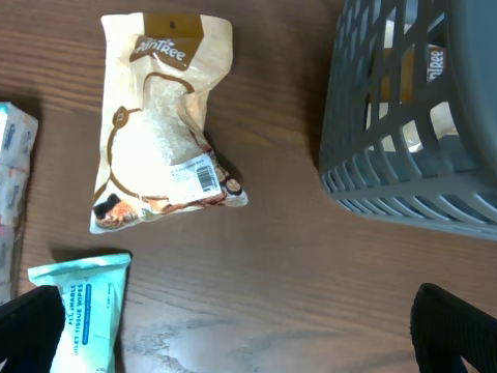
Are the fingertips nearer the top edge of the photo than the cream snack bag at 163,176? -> no
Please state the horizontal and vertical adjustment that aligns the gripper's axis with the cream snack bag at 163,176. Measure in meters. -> 0.06 left; 0.06 down
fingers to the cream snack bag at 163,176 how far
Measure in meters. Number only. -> 0.24
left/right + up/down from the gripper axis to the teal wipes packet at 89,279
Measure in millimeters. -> 118 left; 134 down
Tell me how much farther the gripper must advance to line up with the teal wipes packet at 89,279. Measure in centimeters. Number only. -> 16
